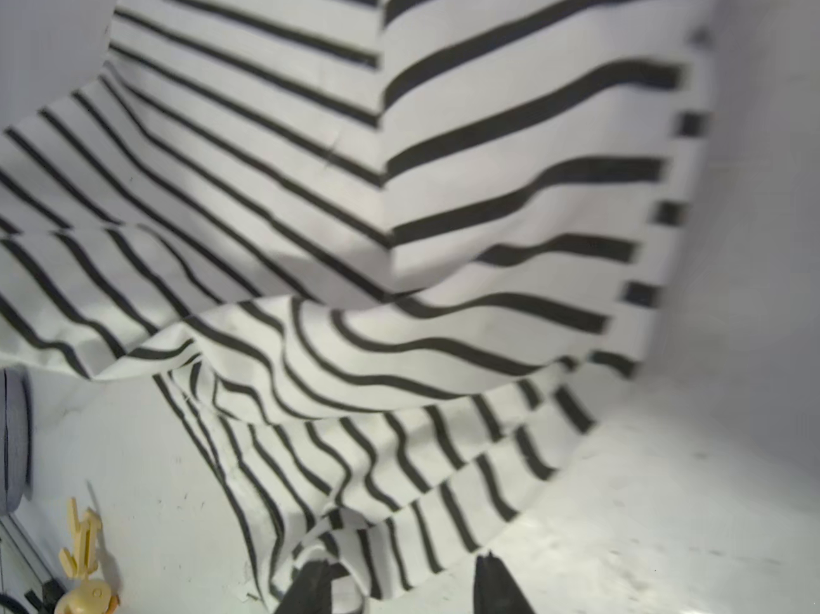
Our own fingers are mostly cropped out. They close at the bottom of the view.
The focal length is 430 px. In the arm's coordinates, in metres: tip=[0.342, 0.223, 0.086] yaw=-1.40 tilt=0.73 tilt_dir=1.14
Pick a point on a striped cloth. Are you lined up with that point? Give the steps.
Striped cloth: at (343, 215)
Going straight down, the gripper lands at: (504, 483)
Error right in the picture ≈ -0.073 m
Error up in the picture ≈ 0.091 m
Picture right, in the arm's axes = (cos(yaw), sin(yaw)) = (cos(-1.40), sin(-1.40)) = (0.170, -0.985)
Picture up, in the arm's axes = (-sin(yaw), cos(yaw)) = (0.985, 0.170)
Move = error right · picture right + error up · picture up = -0.073 · (0.170, -0.985) + 0.091 · (0.985, 0.170) = (0.077, 0.087) m
New position = tip + move = (0.342, 0.223) + (0.077, 0.087) = (0.419, 0.310) m
Length of the move = √(0.077² + 0.087²) = 0.116 m
Lined up (within 0.02 m)? 0.116 ≥ 0.02, so no
